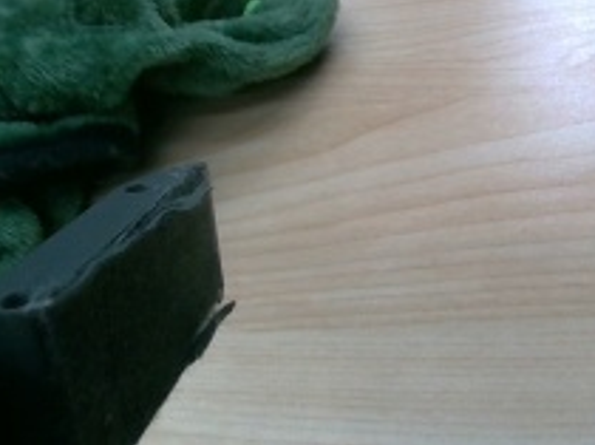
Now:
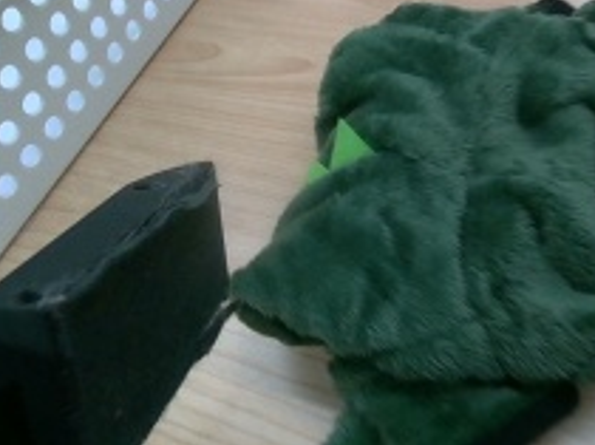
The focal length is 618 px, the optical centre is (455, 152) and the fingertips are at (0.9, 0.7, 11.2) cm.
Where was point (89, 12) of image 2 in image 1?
out of view
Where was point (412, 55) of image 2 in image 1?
out of view
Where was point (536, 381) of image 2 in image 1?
[36, 98]
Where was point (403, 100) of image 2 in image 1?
out of view
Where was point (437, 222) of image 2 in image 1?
out of view
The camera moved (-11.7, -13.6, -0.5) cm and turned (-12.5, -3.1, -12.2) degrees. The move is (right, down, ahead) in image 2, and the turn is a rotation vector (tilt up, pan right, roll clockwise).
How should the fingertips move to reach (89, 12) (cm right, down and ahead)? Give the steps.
In image 1: out of view, so can't triangulate
Depth by eye ≈ 25.5 cm
Right of the camera = (x - centre x) · depth / focal length = (89 - 455) · 25.5 / 618 = -15.1 cm
Down from the camera = (y - centre y) · depth / focal length = (12 - 152) · 25.5 / 618 = -5.8 cm
From the fingertips = (right, down, depth) - fingertips = (-15.1, -5.8, 25.5) - (0.9, 0.7, 11.2) = (-16.0, -6.5, 14.3) cm
Between the fingers? no
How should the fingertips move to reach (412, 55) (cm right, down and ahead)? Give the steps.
In image 1: out of view, so can't triangulate
Depth by eye ≈ 22.7 cm
Right of the camera = (x - centre x) · depth / focal length = (412 - 455) · 22.7 / 618 = -1.6 cm
Down from the camera = (y - centre y) · depth / focal length = (55 - 152) · 22.7 / 618 = -3.6 cm
From the fingertips = (right, down, depth) - fingertips = (-1.6, -3.6, 22.7) - (0.9, 0.7, 11.2) = (-2.5, -4.3, 11.5) cm
Between the fingers? no
